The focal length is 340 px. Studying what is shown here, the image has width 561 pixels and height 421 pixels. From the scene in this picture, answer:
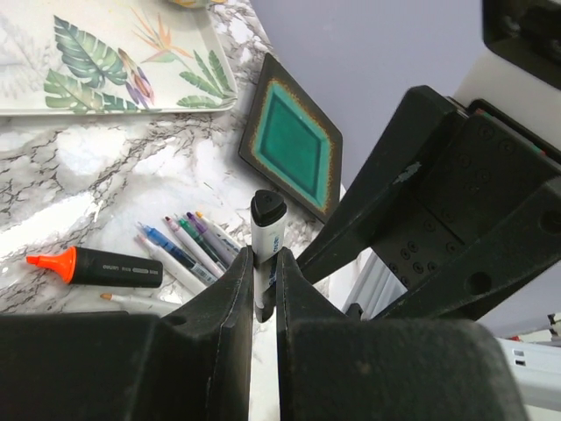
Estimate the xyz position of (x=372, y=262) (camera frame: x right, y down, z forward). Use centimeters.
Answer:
(16.3, 8.8, 62.8)

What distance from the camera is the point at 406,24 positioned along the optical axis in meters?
0.517

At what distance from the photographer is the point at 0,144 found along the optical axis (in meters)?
0.244

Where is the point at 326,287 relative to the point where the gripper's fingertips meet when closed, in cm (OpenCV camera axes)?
(7.0, 8.6, 35.0)

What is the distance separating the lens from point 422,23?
50.6cm

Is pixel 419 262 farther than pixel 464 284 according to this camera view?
Yes

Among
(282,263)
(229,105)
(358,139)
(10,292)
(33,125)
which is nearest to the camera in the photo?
(282,263)

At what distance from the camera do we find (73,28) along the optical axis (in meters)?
0.303

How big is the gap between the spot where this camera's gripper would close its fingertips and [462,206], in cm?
8.8

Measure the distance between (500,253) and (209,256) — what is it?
0.900 ft

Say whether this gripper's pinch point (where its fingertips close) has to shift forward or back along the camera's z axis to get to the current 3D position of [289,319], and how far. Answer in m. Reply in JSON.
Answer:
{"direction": "back", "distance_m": 0.073}

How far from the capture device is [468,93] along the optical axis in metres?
0.150

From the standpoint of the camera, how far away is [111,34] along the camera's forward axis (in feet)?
1.090

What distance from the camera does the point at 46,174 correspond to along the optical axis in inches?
10.28

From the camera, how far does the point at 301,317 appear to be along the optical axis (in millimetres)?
78

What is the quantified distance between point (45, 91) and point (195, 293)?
8.29 inches

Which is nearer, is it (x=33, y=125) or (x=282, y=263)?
(x=282, y=263)

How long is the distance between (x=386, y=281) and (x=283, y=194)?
0.300m

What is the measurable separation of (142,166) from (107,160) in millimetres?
33

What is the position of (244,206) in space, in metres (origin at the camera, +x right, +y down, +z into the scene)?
(-0.046, -0.010, 0.418)

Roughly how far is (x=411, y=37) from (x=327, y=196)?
275 mm

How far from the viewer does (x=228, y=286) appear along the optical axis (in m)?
0.101

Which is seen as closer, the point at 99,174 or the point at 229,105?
the point at 99,174

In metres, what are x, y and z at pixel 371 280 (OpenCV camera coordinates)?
(0.156, 0.115, 0.605)

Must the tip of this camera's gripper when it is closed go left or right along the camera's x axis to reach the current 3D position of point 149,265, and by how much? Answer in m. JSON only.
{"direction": "left", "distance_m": 0.107}

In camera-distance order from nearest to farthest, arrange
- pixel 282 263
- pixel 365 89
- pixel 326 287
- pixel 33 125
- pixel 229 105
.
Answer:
pixel 282 263 < pixel 33 125 < pixel 229 105 < pixel 326 287 < pixel 365 89

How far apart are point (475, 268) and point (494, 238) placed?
13mm
